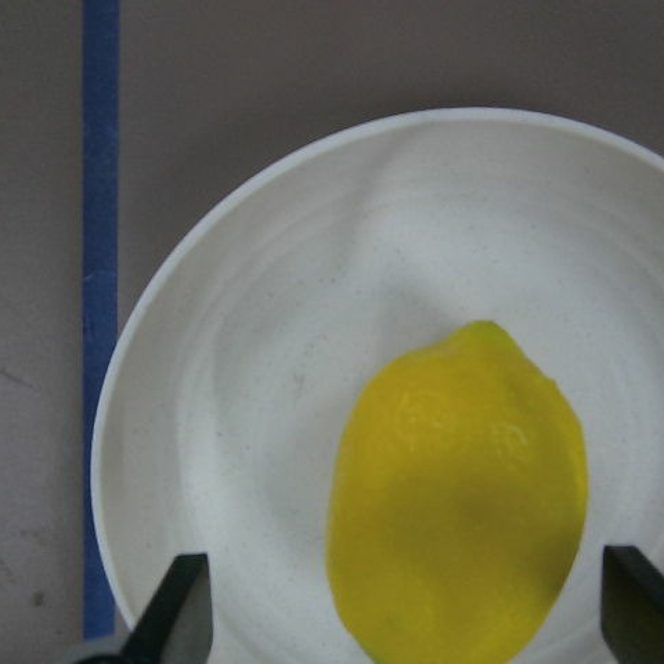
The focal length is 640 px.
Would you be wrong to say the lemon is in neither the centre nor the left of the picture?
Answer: no
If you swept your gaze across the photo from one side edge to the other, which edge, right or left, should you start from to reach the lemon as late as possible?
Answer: left
